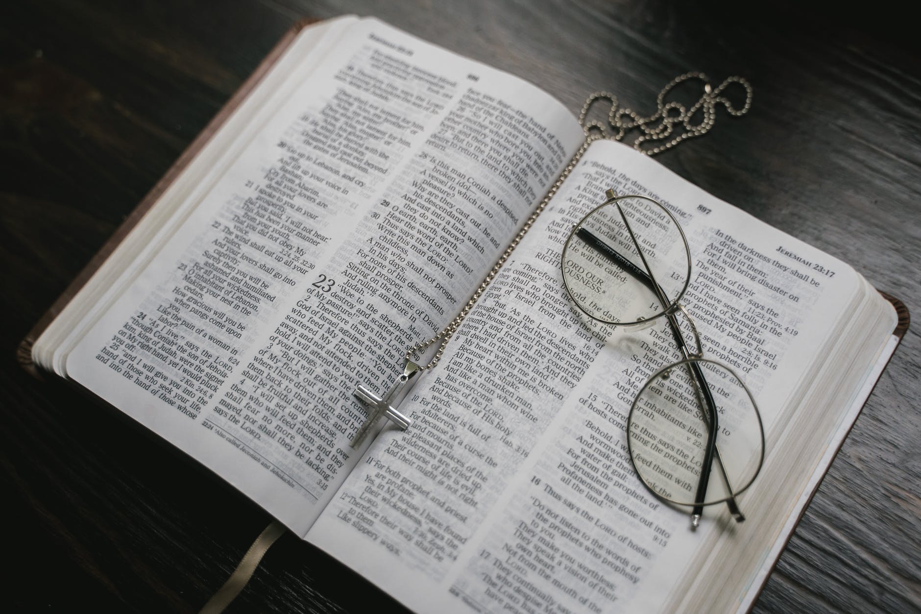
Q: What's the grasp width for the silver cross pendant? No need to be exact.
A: 2 centimetres.
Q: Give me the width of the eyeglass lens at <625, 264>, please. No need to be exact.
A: 5 centimetres.
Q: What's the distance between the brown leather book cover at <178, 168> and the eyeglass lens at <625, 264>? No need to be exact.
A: 18 centimetres.
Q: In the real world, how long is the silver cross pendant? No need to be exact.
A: 4 centimetres.
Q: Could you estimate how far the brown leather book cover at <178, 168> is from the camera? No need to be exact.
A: 31 centimetres.
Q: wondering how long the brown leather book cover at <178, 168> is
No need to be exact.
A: 31 centimetres.
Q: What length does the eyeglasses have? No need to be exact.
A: 12 centimetres.
